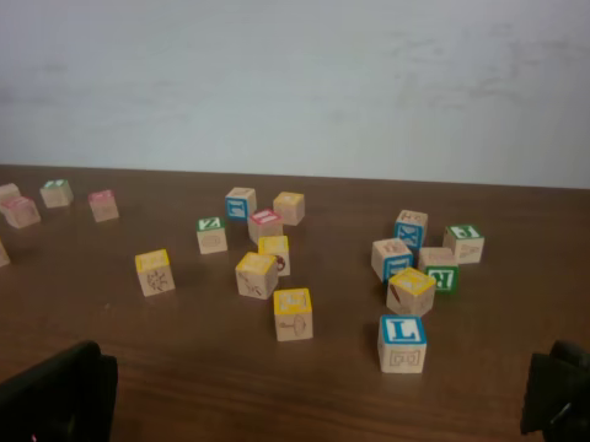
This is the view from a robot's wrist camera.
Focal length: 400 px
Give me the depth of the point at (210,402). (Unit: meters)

It's roughly 0.290 meters from the lens.

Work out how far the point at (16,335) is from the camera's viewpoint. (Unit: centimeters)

35.7 centimeters.

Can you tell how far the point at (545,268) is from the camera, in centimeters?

Depth: 40.9 centimeters.

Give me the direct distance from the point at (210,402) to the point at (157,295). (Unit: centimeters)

It's about 14.8 centimeters.

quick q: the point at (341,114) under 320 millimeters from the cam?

No.

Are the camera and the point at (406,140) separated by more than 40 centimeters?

Yes.

